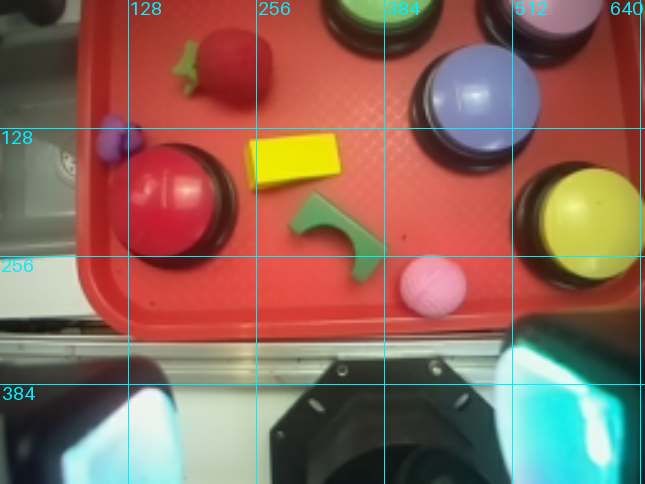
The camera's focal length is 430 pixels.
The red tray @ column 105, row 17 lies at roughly 12.1in from the camera.
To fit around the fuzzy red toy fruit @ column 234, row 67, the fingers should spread 1.8in.
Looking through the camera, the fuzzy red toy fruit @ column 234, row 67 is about 11.1in away.
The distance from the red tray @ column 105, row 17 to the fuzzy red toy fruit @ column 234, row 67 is 4.7in.
